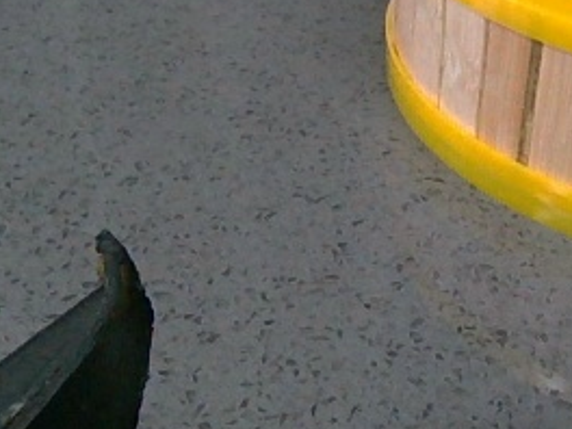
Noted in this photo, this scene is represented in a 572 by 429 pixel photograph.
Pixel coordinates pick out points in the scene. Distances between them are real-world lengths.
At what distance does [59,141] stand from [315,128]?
7.5 centimetres

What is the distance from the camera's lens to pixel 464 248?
21.8 cm

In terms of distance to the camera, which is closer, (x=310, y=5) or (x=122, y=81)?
(x=122, y=81)

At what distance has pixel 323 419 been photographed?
17.8 cm

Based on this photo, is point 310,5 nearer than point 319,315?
No

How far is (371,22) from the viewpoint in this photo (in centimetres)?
32.3

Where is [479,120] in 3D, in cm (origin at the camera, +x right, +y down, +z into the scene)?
(5.1, -2.5, 22.4)

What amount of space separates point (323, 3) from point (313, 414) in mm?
201

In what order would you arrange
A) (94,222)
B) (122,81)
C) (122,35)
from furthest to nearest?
1. (122,35)
2. (122,81)
3. (94,222)

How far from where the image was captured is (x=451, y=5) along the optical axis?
0.216 meters

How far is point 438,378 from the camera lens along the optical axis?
0.185 meters

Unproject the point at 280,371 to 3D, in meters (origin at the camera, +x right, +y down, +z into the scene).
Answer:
(0.000, 0.033, 0.189)

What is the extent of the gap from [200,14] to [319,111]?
85 mm

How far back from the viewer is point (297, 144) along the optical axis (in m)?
0.259

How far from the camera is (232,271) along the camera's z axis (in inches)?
8.49

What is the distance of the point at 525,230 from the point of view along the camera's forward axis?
0.729 ft

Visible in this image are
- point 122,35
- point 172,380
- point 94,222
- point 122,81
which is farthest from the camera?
point 122,35

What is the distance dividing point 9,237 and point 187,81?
0.086m

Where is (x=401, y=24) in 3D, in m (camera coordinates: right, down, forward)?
(0.035, -0.057, 0.256)

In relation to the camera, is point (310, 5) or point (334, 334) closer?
point (334, 334)

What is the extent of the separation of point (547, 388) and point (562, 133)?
6.3 cm

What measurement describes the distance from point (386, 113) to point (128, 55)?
0.316 ft

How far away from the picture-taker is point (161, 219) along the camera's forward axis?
234 millimetres
